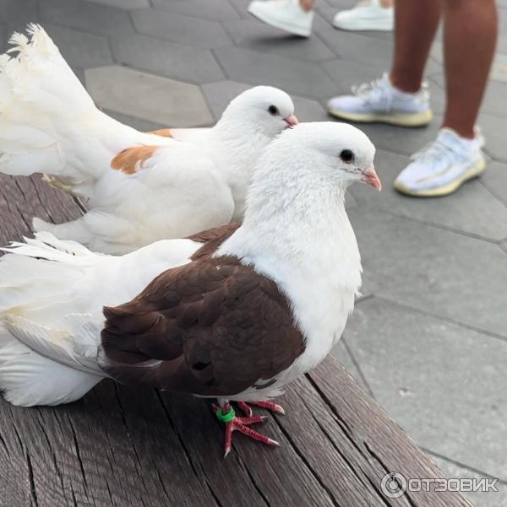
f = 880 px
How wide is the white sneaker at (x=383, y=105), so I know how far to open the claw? About 0.12 m
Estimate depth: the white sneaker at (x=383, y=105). About 2.16 m
